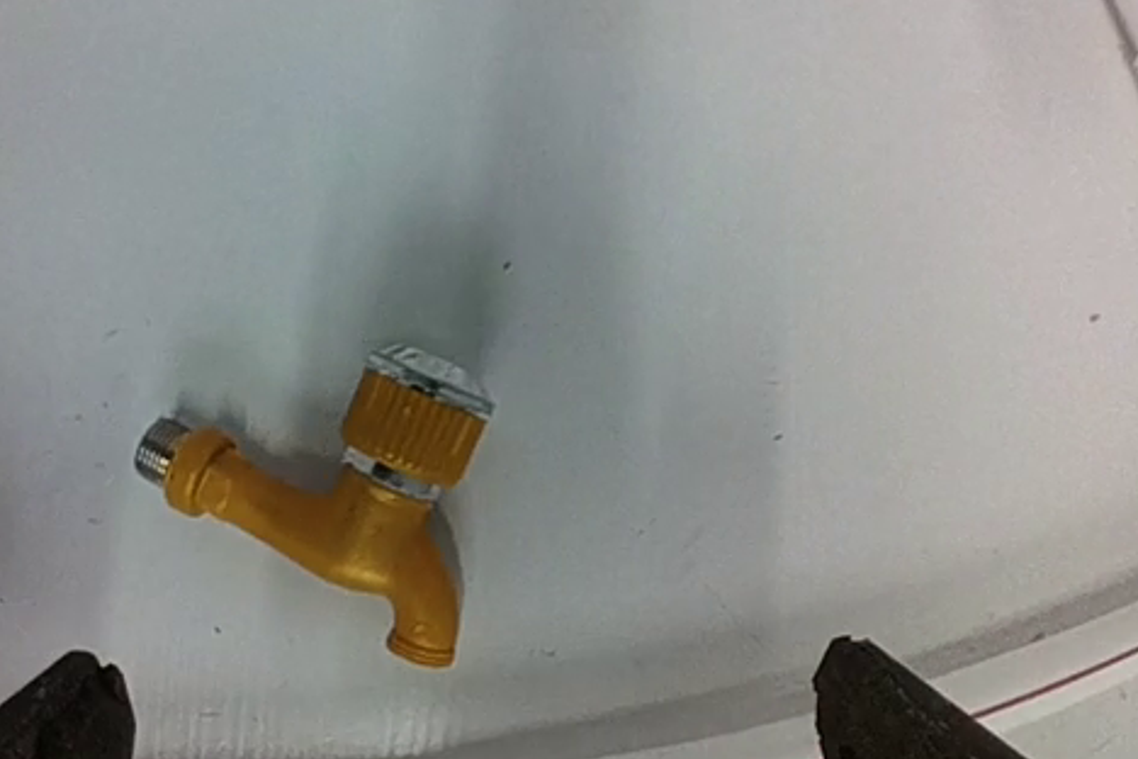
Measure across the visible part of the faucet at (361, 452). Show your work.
Actual span ≈ 7.1 cm
Edge pixels: (291, 559), (426, 354)
Span in pixels = √((426 − 291)² + (559 − 354)²) = 245 px
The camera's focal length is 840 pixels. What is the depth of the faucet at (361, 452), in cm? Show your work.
Distance = focal length × actual span / span in pixels = 840 × 7.1 / 245 = 24.3 cm
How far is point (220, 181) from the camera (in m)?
0.28
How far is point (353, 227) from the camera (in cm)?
27.8
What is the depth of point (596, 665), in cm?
23.3
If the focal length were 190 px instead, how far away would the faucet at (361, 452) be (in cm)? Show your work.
Distance = focal length × actual span / span in pixels = 190 × 7.1 / 245 = 5.5 cm
